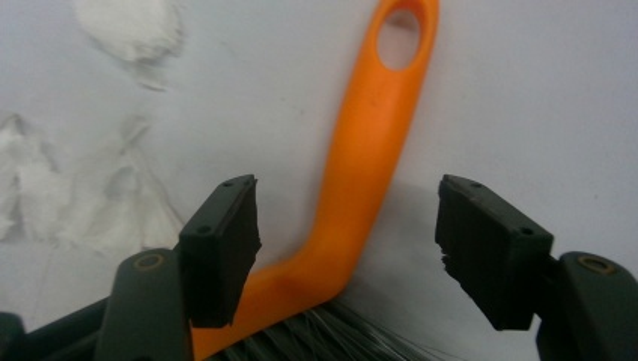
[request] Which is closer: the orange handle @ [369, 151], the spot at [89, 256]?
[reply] the orange handle @ [369, 151]
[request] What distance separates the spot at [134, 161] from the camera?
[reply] 126 millimeters
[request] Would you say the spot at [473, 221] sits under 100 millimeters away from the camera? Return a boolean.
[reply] true
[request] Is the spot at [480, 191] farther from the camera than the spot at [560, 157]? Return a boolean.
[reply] false
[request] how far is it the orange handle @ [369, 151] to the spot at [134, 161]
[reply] 90 millimeters
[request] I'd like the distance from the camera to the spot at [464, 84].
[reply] 120 millimeters
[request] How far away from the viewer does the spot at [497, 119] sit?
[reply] 120 millimeters
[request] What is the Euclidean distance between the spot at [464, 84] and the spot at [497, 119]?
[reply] 18 millimeters
